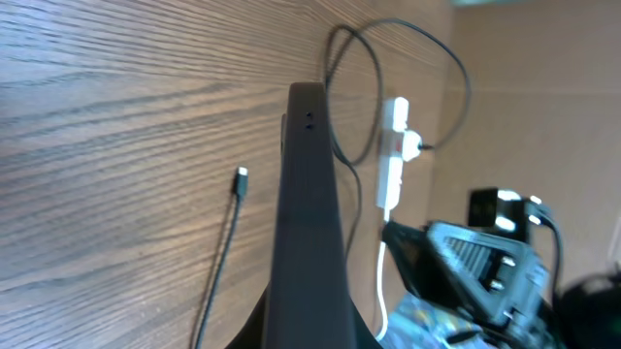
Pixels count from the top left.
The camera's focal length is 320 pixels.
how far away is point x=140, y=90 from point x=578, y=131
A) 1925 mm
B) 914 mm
B
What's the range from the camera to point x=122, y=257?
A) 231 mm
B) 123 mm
A
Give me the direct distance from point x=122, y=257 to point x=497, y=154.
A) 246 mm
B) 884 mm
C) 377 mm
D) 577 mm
B
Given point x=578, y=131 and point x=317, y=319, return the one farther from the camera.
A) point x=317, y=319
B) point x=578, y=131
B
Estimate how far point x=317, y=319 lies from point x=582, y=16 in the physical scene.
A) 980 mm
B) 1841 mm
A
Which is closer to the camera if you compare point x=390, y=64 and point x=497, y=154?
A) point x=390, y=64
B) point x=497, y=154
A
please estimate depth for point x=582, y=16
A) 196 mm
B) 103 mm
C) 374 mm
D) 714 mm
D
